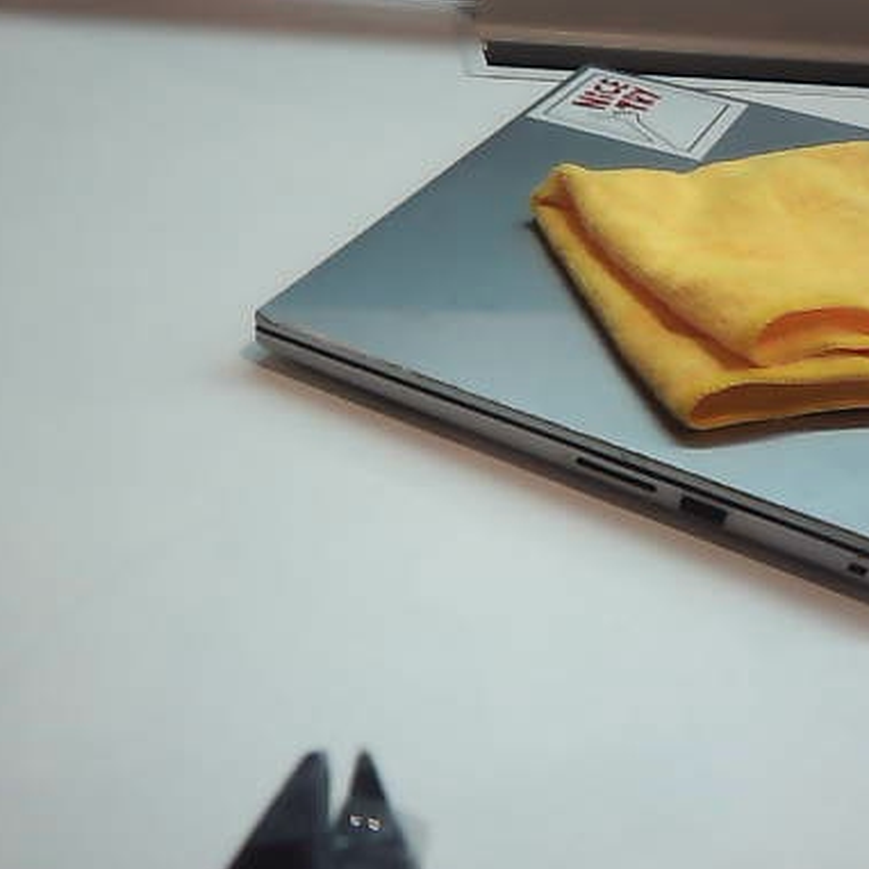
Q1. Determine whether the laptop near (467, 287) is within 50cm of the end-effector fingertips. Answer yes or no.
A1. yes

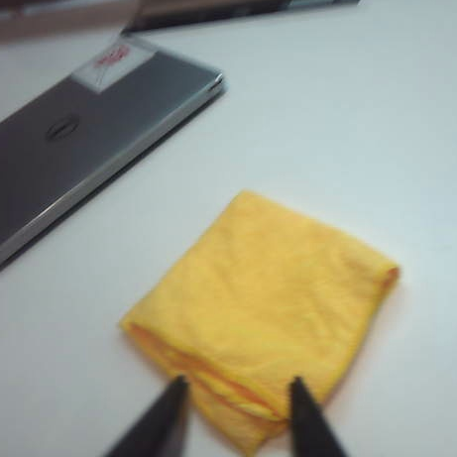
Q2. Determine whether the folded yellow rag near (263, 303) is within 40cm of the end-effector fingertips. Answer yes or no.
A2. yes

